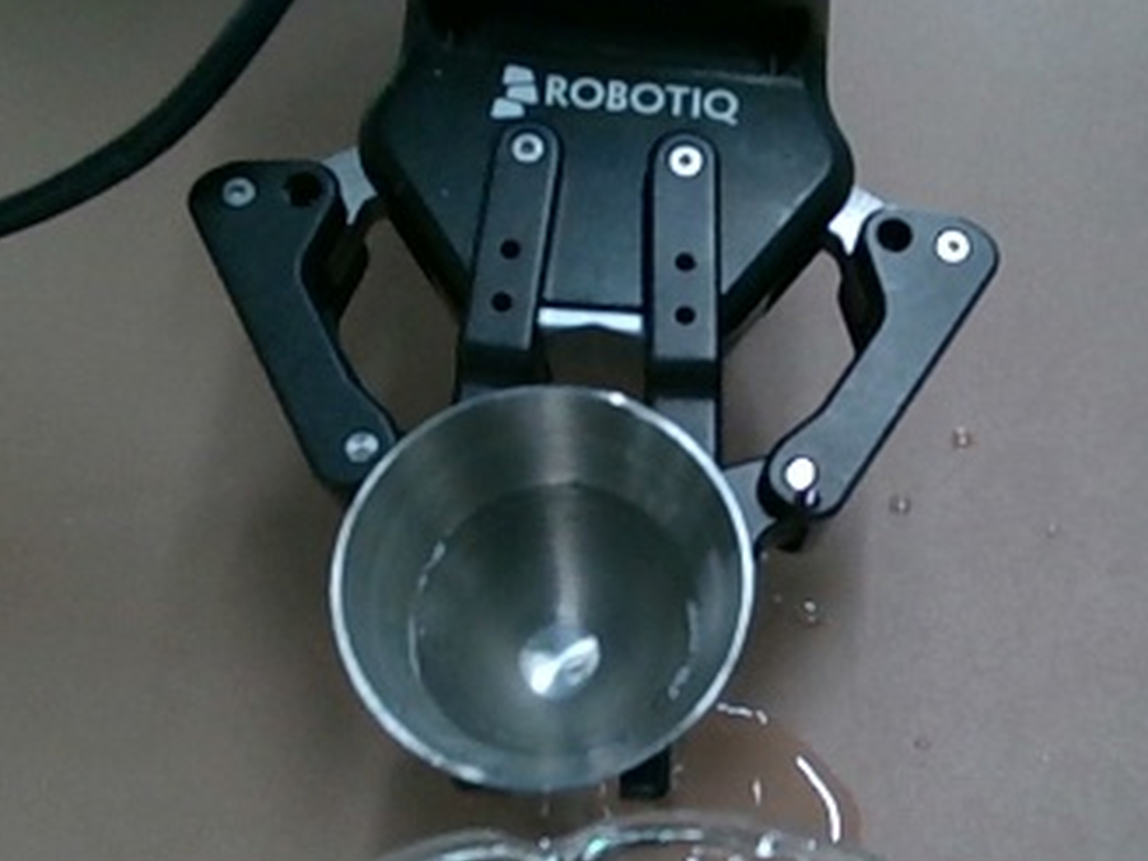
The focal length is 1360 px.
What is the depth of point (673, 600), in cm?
15.4
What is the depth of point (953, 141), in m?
0.342
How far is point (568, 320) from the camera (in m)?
0.189
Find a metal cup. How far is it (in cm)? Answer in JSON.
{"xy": [540, 589], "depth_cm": 15.6}
